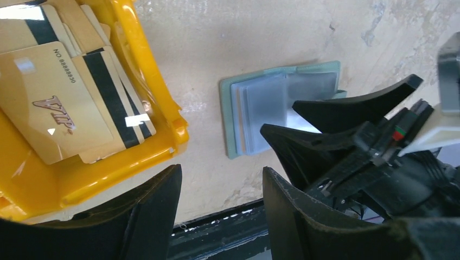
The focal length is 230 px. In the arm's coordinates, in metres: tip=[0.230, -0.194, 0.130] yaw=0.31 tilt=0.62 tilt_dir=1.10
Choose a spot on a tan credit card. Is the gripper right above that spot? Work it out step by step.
Tan credit card: at (48, 106)
Where the gripper would land: (173, 113)
Gap right in the picture ≈ -0.099 m
Gap up in the picture ≈ 0.029 m
Picture right, in the arm's axes = (cos(yaw), sin(yaw)) = (cos(0.31), sin(0.31)) = (0.952, 0.305)
Picture up, in the arm's axes = (-sin(yaw), cos(yaw)) = (-0.305, 0.952)
Move = gap right · picture right + gap up · picture up = -0.099 · (0.952, 0.305) + 0.029 · (-0.305, 0.952) = (-0.103, -0.003) m
Target = tip + move = (0.230, -0.194) + (-0.103, -0.003) = (0.127, -0.197) m
Distance to move = √((-0.103)² + (-0.003)²) = 0.103 m
Lined up (within 0.02 m)? 0.103 ≥ 0.02, so no
